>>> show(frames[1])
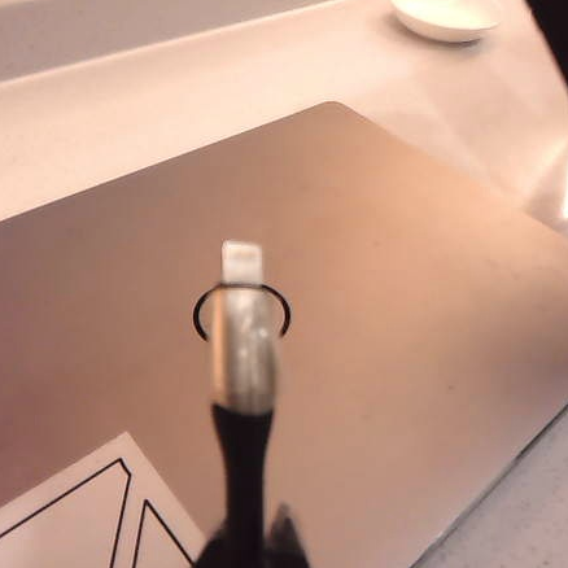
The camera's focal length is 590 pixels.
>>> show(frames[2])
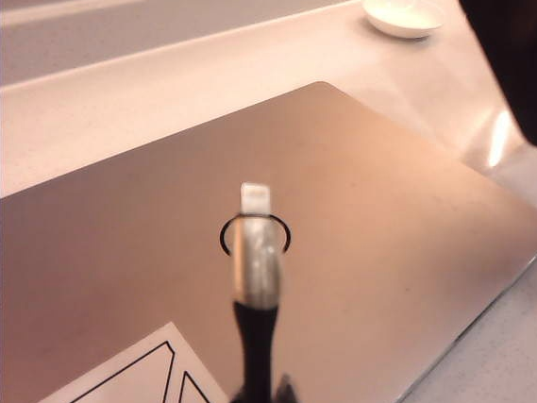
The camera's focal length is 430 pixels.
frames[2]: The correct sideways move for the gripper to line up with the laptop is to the right.
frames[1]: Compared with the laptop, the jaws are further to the left in the image.
